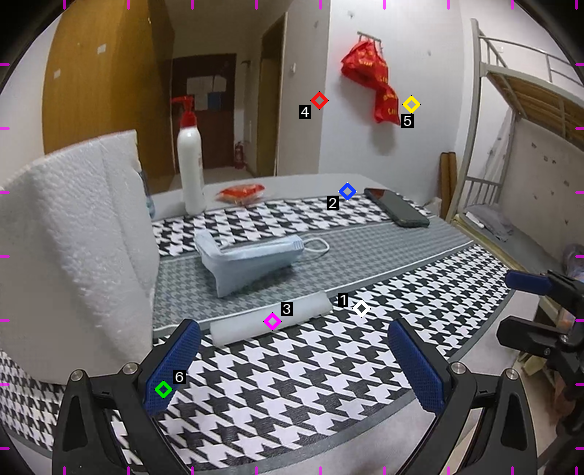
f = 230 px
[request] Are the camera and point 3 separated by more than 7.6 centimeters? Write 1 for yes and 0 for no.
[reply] 1
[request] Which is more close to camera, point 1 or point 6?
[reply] Point 6.
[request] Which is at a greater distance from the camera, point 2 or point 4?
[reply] Point 4.
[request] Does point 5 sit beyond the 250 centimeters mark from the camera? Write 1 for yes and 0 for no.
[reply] 0
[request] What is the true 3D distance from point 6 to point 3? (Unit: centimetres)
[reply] About 12.5 centimeters.
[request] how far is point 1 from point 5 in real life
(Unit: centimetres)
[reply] About 184.2 centimeters.
